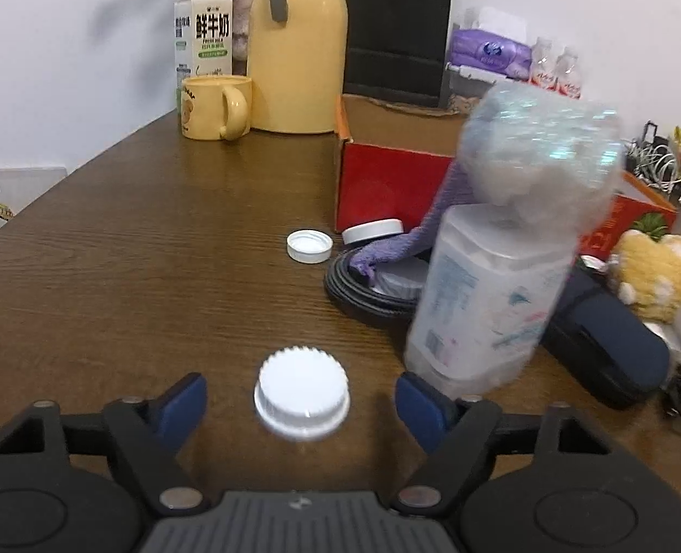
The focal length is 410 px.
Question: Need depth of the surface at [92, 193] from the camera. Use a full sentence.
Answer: From the viewpoint of this photo, the surface at [92, 193] is 33 cm away.

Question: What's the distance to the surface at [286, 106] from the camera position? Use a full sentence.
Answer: The camera's distance to the surface at [286, 106] comes out to 51 cm.

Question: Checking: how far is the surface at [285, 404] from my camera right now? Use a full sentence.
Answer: The camera is separated from the surface at [285, 404] by 15 cm.

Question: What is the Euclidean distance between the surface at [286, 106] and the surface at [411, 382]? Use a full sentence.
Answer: The direct distance between the surface at [286, 106] and the surface at [411, 382] works out to 47 cm.

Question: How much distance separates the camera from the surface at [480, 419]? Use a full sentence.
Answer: From the lens, the surface at [480, 419] is about 9 cm away.

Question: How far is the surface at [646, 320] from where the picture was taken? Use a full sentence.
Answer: Seen from the camera, the surface at [646, 320] lies at a depth of 23 cm.

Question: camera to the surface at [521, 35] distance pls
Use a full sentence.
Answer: The image puts the surface at [521, 35] at a depth of 58 cm.

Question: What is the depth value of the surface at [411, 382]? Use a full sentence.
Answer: Relative to the camera, the surface at [411, 382] sits at a depth of 13 cm.

